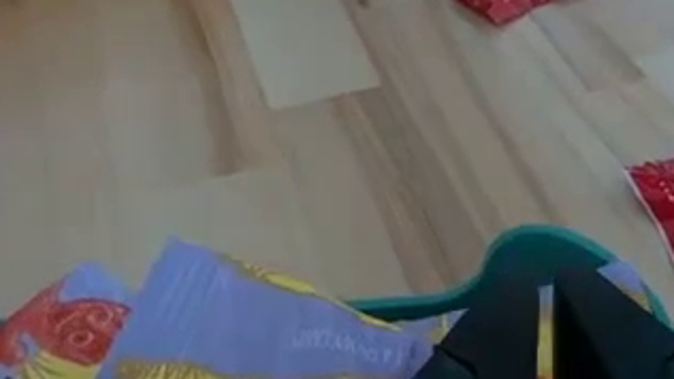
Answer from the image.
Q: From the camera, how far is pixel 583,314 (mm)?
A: 80 millimeters
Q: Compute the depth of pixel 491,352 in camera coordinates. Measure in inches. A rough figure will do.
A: 3 inches
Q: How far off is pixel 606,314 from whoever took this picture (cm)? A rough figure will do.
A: 8 centimeters
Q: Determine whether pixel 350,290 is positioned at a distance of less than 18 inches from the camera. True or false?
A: True
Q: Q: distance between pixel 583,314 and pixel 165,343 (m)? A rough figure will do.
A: 0.07 meters
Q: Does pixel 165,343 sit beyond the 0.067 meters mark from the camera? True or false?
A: True
